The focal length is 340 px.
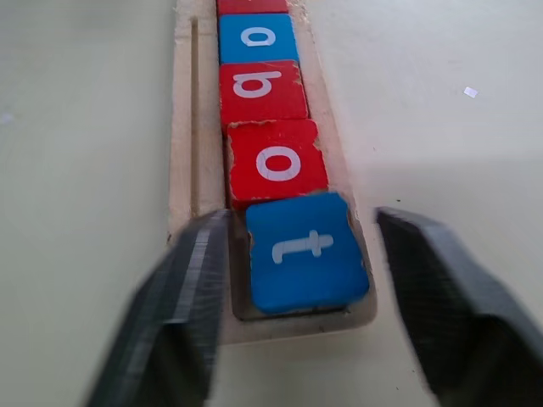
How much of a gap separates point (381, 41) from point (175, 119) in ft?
0.348

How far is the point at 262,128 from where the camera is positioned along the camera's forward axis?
0.370 feet

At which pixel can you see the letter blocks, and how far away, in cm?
(274, 114), 11.6 cm

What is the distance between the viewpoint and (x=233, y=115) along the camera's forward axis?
11.6 cm

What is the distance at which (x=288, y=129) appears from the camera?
0.113 meters

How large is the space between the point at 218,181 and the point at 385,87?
0.282ft

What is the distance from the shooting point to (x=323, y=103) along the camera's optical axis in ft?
0.420

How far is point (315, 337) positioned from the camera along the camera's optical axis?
0.091 meters

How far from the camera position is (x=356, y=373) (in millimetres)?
85

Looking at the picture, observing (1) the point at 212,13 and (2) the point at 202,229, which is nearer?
(2) the point at 202,229

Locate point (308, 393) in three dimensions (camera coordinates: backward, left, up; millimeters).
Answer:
(-83, -10, -48)

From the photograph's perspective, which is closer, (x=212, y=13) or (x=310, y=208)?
(x=310, y=208)

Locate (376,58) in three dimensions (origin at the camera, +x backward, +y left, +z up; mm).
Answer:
(-152, -50, 66)

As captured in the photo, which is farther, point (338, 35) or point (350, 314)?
point (338, 35)

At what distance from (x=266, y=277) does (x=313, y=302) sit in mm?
13

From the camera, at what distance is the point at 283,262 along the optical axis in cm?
8.9

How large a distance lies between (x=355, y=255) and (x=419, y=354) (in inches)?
1.07

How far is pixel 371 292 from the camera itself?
9.3 cm
